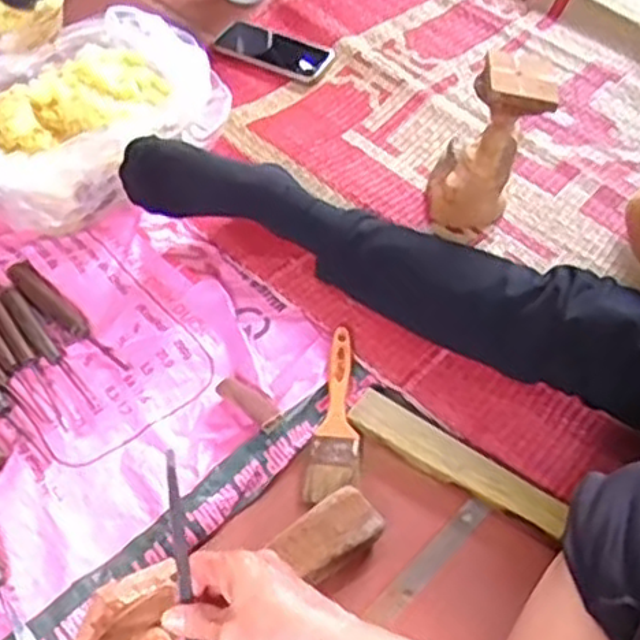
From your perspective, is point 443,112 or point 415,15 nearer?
point 443,112

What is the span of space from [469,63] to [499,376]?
526mm

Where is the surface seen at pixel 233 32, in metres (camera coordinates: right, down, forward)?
(-0.119, -0.397, 1.215)

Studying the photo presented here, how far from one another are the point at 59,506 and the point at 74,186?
32.4 centimetres

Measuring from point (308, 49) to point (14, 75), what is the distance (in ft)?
1.305

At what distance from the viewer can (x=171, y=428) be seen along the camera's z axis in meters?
0.775

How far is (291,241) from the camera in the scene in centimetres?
88.5

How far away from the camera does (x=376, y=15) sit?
1211 millimetres

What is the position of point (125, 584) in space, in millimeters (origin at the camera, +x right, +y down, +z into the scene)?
(-137, 186, 599)

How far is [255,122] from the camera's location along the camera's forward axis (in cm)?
103.8

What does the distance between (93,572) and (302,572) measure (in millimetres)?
168

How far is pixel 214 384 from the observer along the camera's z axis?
79.7cm

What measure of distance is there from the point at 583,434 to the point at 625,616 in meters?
0.315

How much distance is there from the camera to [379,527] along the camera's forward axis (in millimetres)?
691

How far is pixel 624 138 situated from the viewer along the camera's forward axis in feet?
3.549

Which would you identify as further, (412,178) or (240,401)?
(412,178)

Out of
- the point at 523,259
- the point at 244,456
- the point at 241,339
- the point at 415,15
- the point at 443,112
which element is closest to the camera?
the point at 244,456

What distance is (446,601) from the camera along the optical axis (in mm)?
688

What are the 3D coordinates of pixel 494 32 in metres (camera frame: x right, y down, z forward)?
(0.244, -0.401, 1.208)

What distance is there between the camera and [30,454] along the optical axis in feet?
2.464

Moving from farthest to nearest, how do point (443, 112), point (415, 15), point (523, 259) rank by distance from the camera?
point (415, 15) > point (443, 112) > point (523, 259)

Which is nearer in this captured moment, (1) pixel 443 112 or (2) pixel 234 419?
(2) pixel 234 419

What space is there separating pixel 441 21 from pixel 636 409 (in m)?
0.692
